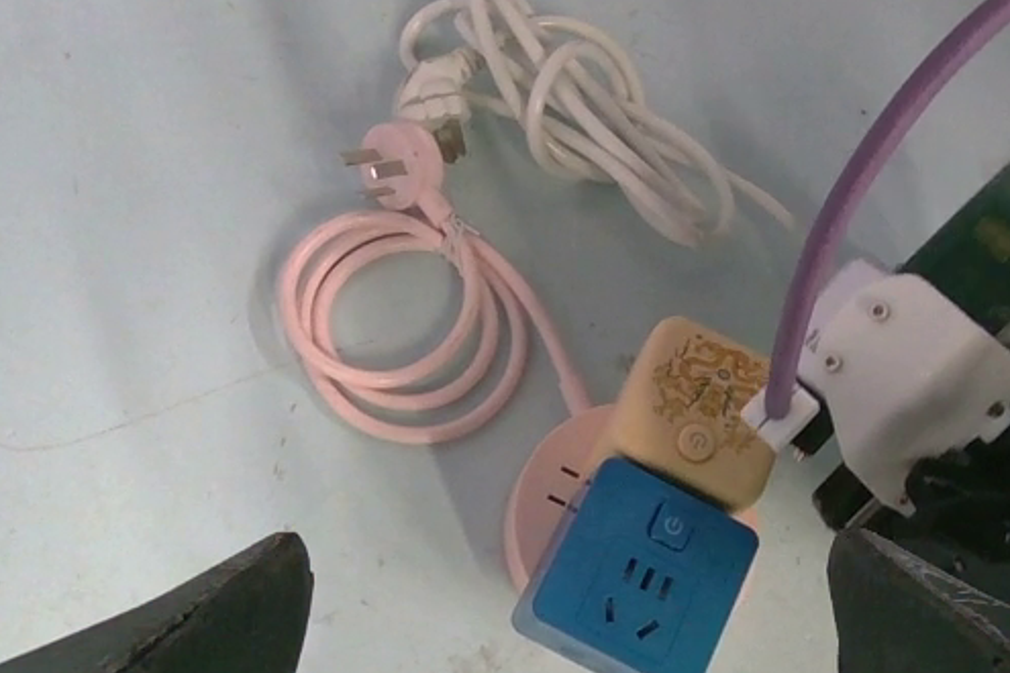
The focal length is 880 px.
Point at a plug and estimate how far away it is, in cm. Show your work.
Location: (629, 600)
Edge pixels: (557, 539), (725, 623)
Apparent size = √((725 - 557)² + (623 - 539)²) = 188 px
Actual size ≈ 6.0 cm
Distance = focal length × actual size / apparent size = 880 × 6.0 / 188 = 28.1 cm
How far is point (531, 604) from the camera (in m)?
0.270
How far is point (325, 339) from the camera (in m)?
0.366
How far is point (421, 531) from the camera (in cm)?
35.6
